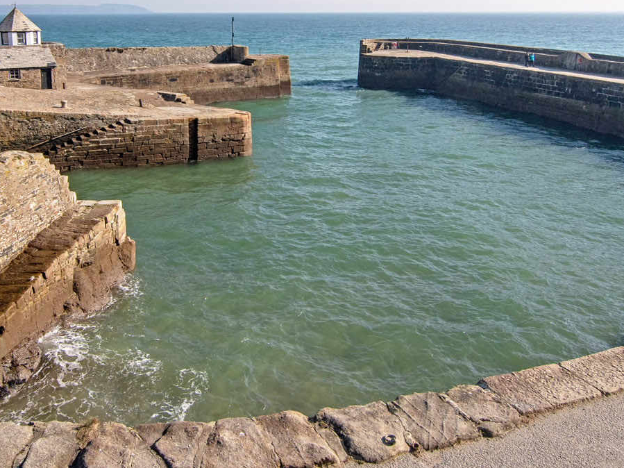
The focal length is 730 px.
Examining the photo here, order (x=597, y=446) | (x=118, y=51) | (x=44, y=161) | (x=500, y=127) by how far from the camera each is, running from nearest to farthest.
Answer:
1. (x=597, y=446)
2. (x=44, y=161)
3. (x=500, y=127)
4. (x=118, y=51)

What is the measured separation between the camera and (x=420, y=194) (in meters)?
20.0

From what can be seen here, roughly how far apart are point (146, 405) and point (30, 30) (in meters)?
27.6

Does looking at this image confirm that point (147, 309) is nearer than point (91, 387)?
No

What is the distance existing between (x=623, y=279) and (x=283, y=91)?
2947cm

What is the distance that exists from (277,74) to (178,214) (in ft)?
79.1

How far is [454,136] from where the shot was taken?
2909 cm

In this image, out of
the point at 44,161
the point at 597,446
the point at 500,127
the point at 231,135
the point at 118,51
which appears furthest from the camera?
the point at 118,51

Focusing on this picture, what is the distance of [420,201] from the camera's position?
19.2 m

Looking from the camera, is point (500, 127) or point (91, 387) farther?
point (500, 127)

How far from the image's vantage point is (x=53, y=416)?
8831 millimetres

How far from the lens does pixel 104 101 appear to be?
26376 millimetres

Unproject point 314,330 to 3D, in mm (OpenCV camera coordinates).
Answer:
(18, 1520, 11429)

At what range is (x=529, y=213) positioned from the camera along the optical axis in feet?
60.0

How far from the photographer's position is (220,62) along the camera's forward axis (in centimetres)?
4090

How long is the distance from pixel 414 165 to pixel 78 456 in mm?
19867

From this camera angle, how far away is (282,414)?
5.78m

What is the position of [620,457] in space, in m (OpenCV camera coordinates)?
(2.28, 1.66, 5.56)

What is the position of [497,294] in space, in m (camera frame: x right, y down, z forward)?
(3.24, 1.06, 13.04)

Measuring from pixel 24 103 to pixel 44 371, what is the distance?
53.7 ft

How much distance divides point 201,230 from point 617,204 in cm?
1084

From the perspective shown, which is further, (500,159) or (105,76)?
(105,76)

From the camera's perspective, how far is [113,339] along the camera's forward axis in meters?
10.9
